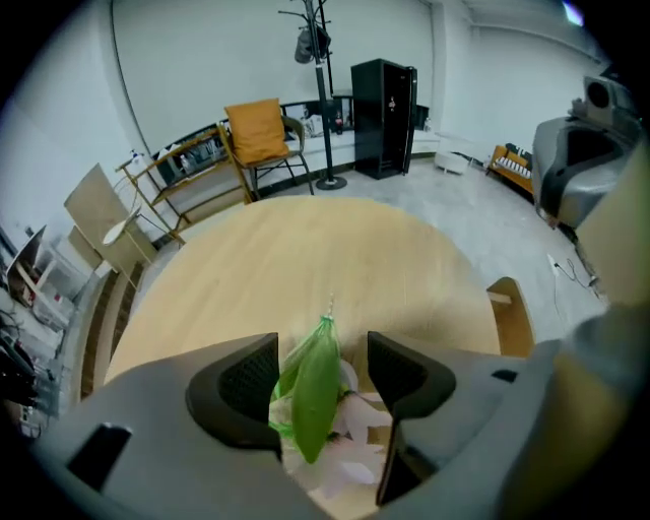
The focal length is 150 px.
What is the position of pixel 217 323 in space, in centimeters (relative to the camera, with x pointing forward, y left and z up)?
(14.3, 11.7, -7.0)

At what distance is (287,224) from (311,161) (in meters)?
1.410

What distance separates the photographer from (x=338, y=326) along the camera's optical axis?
13.4 cm

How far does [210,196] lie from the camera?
1106 millimetres

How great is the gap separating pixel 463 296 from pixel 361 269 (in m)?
0.124

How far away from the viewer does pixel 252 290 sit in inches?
6.61

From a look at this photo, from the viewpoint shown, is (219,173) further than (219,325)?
Yes

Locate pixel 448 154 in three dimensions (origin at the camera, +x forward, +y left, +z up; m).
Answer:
(1.420, -1.594, 1.349)

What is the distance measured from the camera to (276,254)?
0.663ft

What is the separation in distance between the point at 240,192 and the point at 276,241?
127.2 centimetres

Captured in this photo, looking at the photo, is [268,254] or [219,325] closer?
[219,325]

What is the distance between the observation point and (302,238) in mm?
218

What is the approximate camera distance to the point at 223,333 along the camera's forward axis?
13.5 cm

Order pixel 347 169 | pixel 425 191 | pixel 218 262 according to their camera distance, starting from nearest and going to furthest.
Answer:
pixel 218 262 → pixel 425 191 → pixel 347 169

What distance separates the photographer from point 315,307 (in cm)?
14.9

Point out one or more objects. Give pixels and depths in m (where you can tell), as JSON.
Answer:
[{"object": "flower", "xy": [313, 401]}, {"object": "table", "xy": [304, 265], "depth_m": 0.186}]

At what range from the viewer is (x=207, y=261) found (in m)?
0.208

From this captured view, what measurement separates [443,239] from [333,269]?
17.1 cm
